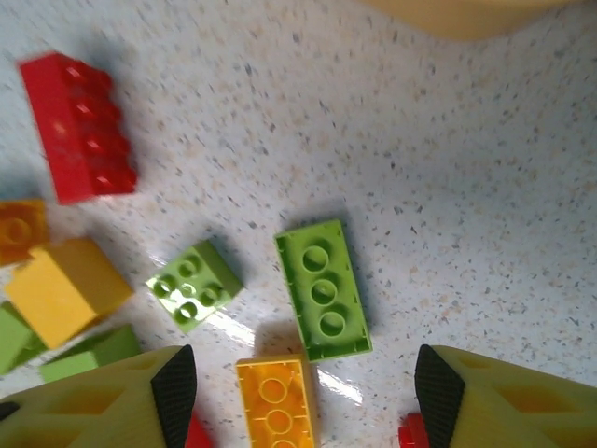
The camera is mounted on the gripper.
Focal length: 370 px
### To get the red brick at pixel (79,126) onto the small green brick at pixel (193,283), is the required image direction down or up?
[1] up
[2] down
[2] down

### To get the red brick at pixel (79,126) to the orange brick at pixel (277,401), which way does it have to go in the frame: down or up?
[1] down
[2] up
[1] down

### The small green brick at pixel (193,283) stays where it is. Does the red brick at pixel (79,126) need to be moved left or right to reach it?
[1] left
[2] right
[2] right

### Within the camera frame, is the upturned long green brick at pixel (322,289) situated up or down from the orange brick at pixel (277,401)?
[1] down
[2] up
[2] up

